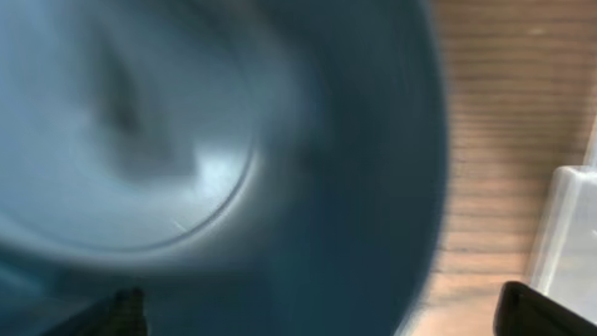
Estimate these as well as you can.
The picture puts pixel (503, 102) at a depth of 14 cm.
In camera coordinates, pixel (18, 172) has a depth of 14 cm.
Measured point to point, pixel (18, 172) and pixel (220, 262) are 7 cm apart.
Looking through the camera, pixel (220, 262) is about 15 cm away.
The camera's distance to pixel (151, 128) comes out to 13 cm.
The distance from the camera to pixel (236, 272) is 15 cm.
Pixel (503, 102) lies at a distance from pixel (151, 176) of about 12 cm.
